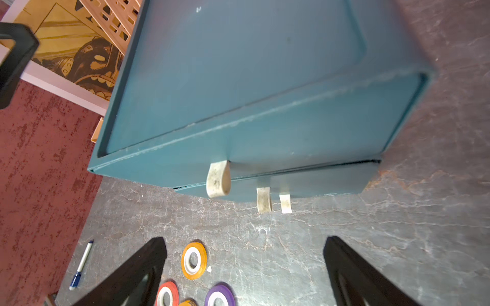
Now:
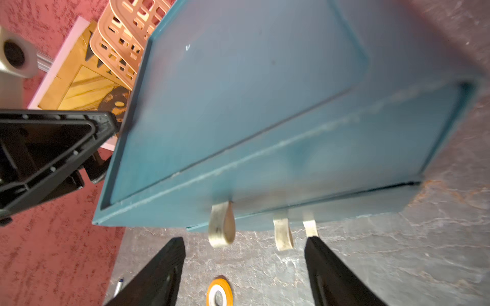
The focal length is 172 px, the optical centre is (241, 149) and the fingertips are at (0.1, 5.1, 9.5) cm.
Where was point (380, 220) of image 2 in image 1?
[342, 200]
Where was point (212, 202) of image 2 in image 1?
[212, 160]
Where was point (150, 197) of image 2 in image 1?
[162, 144]
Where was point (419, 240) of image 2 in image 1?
[369, 216]
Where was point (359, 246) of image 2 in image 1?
[323, 219]
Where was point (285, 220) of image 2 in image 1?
[267, 188]
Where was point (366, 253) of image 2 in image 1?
[327, 225]
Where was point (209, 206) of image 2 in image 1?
[208, 164]
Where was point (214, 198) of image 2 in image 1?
[215, 156]
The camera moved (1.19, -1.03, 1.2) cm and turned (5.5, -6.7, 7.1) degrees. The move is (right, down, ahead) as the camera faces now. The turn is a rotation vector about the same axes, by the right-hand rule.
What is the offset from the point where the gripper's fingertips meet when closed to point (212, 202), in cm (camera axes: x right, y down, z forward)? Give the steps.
In image 1: (212, 160)
Lens distortion: small, but non-square pixels can throw off triangulation
Estimated depth ≈ 9.4 cm
Right of the camera ≈ -1.6 cm
Down from the camera ≈ 2.7 cm
From the fingertips = (right, down, depth) − fingertips = (-1.6, 2.7, 9.4) − (0.1, 5.1, 9.5) = (-1.7, -2.4, -0.1) cm
Between the fingers? no
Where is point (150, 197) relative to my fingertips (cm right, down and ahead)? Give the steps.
In image 1: (162, 144)
Lens distortion: small
With the camera's turn undone = (162, 144) rotated by (-5.5, 6.7, -7.1) degrees = (186, 169)
Shift in x = 186 − 150 = 36 px
Pixels from centre = 186 − 241 = -55 px
Depth = (focal length × move right − pixels from centre × move ahead) / shift = (172 × 1.19 − (-55) × 1.2) / 36 = (204.68 − (-66)) / 36 = 270.68 / 36 = 7.5 cm
Right of the camera = (x − centre x) × depth / focal length = (150 − 241) × 7.5 / 172 = -4.0 cm
Down from the camera = (y − centre y) × depth / focal length = (197 − 149) × 7.5 / 172 = 2.1 cm
From the fingertips = (right, down, depth) − fingertips = (-4.0, 2.1, 7.5) − (0.1, 5.1, 9.5) = (-4.1, -3.0, -2.0) cm
Between the fingers? no
